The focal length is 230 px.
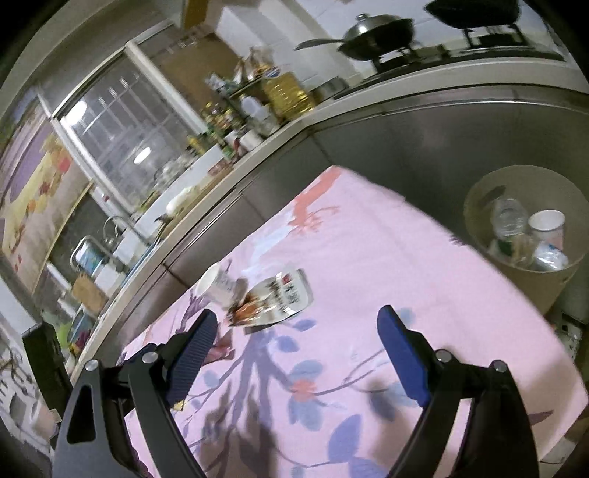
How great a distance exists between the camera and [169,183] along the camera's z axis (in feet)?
3.598

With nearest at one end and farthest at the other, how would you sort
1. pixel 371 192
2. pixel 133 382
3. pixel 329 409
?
1. pixel 133 382
2. pixel 329 409
3. pixel 371 192

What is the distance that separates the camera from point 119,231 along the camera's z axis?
1.075m

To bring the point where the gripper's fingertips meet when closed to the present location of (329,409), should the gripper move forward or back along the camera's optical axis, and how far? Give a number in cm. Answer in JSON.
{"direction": "forward", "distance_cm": 4.1}

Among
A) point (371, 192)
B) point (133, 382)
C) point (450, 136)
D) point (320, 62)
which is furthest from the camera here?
point (320, 62)

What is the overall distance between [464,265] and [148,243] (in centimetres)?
127.4

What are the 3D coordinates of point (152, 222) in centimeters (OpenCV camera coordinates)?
(-79.7, -16.3, 106.2)

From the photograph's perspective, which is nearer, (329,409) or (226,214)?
(329,409)

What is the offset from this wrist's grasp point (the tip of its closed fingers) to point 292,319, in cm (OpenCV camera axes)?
(-0.6, 4.8, 14.5)

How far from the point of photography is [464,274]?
16.6cm

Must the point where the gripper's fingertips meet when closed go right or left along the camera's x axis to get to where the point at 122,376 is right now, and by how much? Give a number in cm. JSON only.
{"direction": "left", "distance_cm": 6.9}

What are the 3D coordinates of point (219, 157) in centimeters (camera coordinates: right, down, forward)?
(-43.4, -53.5, 114.8)

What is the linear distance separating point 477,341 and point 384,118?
58.7 cm

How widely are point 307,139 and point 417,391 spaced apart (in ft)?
3.026

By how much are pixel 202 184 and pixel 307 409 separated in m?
1.192

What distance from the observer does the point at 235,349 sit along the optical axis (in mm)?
298

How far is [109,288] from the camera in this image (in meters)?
1.029

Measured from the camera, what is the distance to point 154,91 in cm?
102.5

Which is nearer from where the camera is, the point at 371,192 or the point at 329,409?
the point at 329,409

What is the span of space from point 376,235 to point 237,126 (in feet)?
3.451

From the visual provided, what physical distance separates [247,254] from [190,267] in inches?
15.77

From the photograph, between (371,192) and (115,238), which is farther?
(115,238)

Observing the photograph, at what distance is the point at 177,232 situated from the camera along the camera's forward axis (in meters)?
0.711

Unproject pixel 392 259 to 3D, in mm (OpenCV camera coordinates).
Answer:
(108, 8, 239)

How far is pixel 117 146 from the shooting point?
3.388 feet

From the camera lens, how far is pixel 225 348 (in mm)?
307

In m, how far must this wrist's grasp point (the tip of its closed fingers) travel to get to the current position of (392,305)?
0.122
